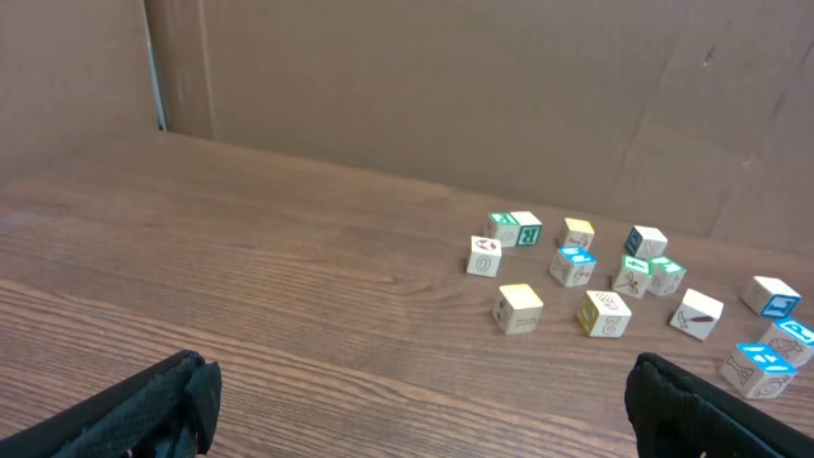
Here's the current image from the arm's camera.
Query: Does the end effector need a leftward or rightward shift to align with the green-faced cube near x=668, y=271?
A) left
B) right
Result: B)
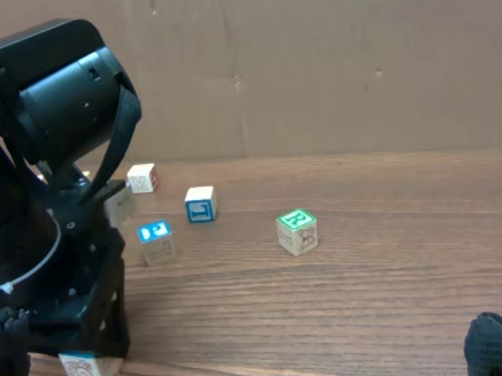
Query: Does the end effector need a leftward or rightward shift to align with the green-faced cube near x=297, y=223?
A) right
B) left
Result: A)
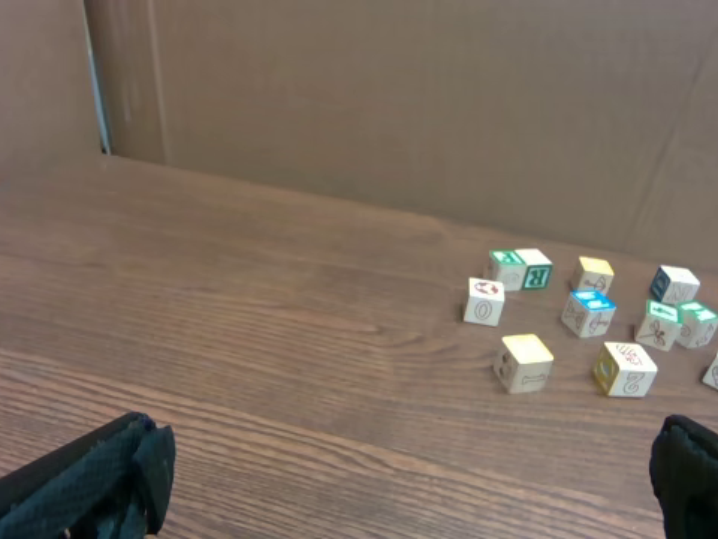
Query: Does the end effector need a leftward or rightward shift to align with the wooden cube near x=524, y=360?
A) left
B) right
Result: B)
